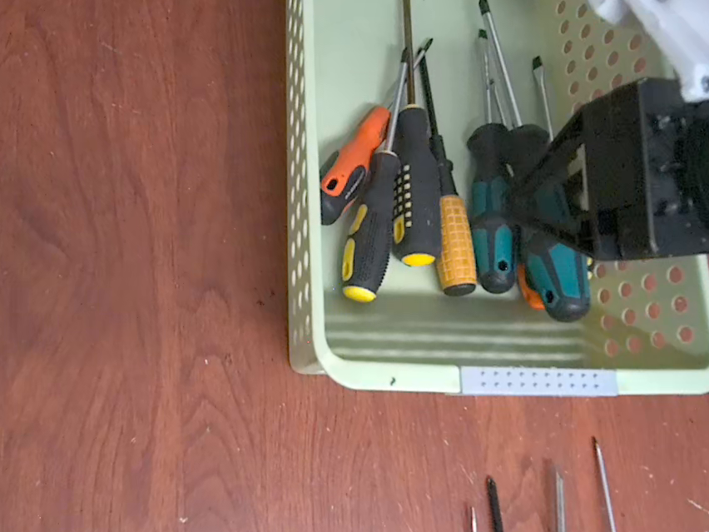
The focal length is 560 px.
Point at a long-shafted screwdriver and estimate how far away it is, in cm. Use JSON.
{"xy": [458, 271], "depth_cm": 32.9}
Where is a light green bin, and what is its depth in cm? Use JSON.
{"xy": [419, 341], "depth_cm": 33.0}
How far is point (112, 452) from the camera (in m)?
0.28
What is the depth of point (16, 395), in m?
0.28
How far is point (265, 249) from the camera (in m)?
0.33
